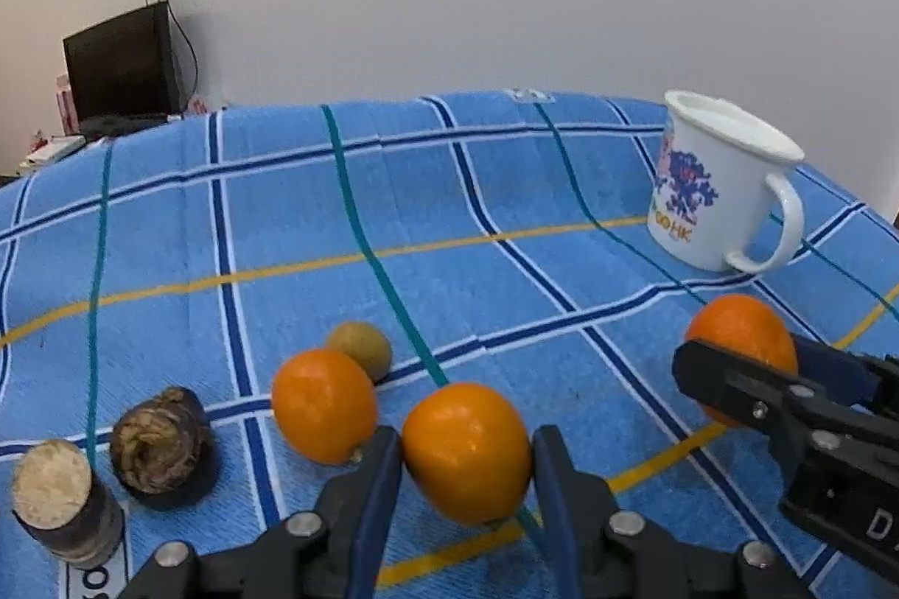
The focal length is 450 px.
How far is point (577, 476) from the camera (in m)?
0.095
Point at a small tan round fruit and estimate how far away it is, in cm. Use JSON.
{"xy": [362, 346], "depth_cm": 16.8}
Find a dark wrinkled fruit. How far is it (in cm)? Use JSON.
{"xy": [159, 448], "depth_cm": 11.9}
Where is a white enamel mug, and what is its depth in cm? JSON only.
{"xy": [715, 190], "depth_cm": 22.6}
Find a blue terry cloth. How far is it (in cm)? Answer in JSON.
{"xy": [303, 234], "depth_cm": 23.4}
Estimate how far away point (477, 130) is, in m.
0.280
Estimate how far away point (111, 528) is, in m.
0.106
